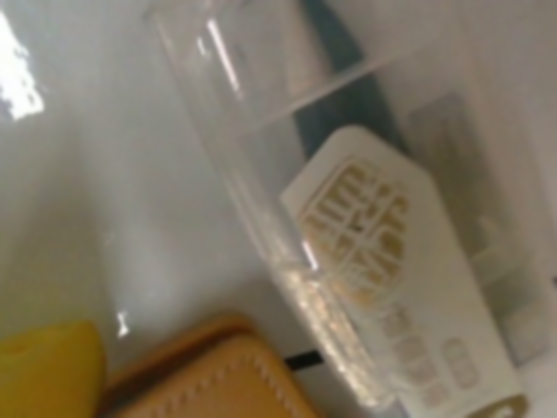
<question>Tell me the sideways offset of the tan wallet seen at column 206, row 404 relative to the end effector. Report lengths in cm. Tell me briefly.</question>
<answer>Estimate: 2.6 centimeters left.</answer>
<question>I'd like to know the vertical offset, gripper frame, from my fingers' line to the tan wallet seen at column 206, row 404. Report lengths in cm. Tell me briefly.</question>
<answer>0.7 centimeters down relative to the gripper axis.</answer>
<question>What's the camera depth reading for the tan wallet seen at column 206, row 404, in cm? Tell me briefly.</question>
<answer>Maybe 9.1 centimeters.</answer>
